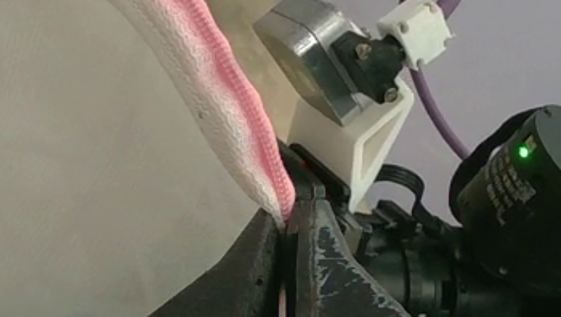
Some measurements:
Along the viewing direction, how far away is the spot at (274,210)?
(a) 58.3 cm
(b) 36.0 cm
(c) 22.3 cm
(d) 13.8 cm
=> (d)
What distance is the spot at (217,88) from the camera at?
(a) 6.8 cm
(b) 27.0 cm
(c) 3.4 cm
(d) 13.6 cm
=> (d)
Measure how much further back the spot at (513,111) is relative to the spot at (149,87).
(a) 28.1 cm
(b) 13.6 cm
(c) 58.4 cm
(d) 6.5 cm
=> (c)
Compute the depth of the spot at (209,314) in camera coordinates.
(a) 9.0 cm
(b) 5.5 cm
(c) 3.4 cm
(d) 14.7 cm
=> (a)
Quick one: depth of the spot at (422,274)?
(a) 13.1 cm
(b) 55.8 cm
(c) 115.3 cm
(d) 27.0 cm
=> (d)
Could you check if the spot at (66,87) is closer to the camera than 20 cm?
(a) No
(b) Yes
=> (b)
